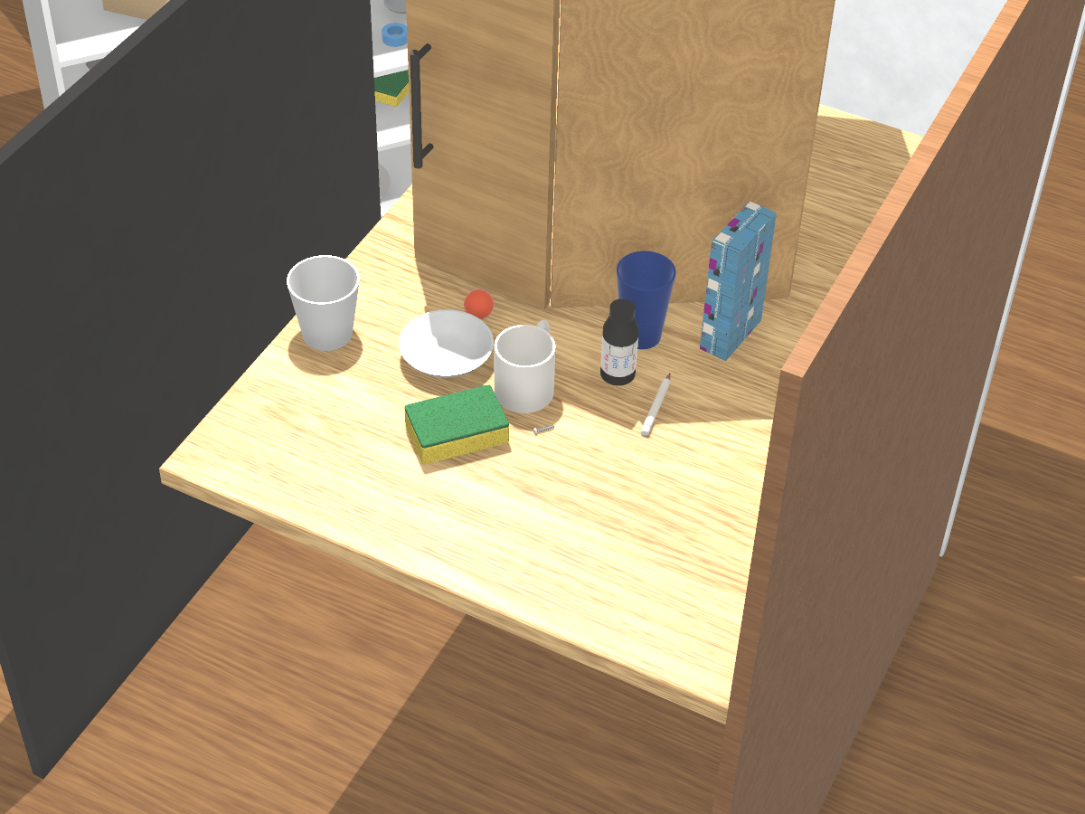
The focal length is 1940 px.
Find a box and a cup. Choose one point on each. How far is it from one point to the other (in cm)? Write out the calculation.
Box: at (737, 279), depth ≈ 229.8 cm
Cup: at (646, 291), depth ≈ 231.8 cm
Offset in the image plane ≈ 10.7 cm
Depth offset = 231.8 - 229.8 = 2.0 cm
Straight-line distance = sqrt(offset in the image plane^2 + depth offset^2) = sqrt(10.7^2 + 2.0^2) = 10.9 cm
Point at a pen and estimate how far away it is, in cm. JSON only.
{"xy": [655, 405], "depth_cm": 232.2}
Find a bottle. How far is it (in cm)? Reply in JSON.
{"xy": [619, 344], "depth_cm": 230.7}
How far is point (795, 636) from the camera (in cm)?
212.2
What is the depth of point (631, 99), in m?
2.225
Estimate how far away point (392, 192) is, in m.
3.940
